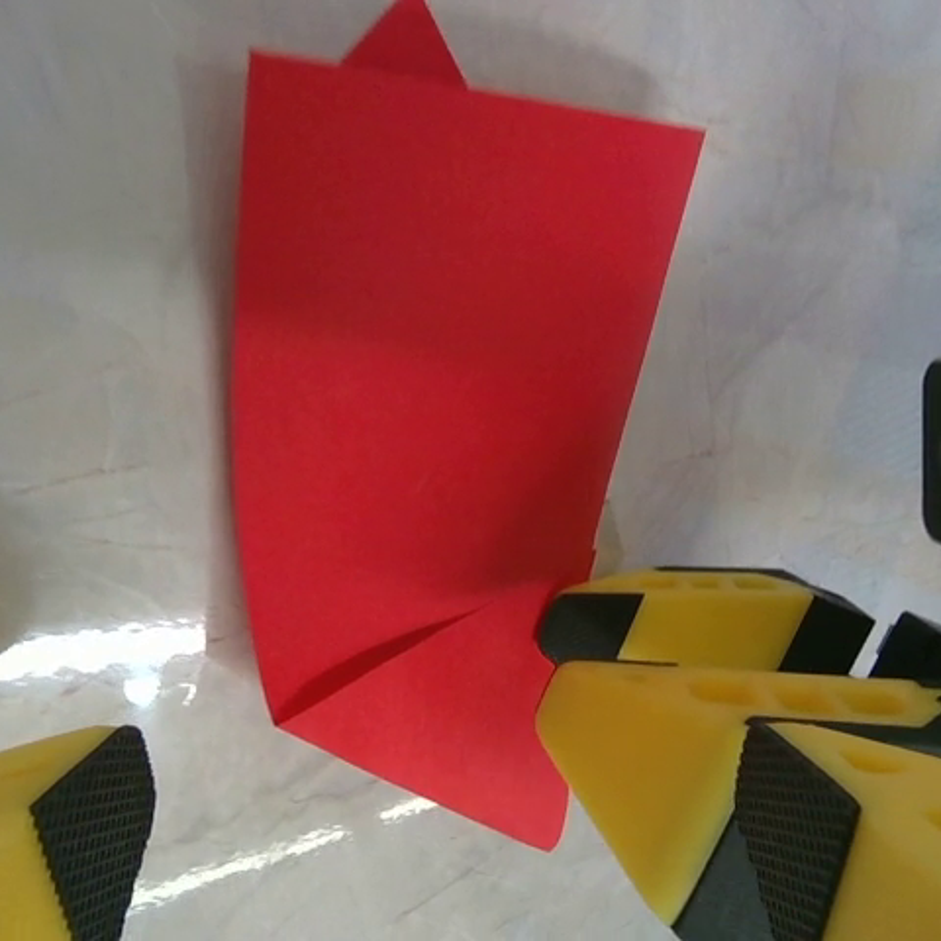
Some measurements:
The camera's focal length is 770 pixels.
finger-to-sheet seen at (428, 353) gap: 6.7 cm
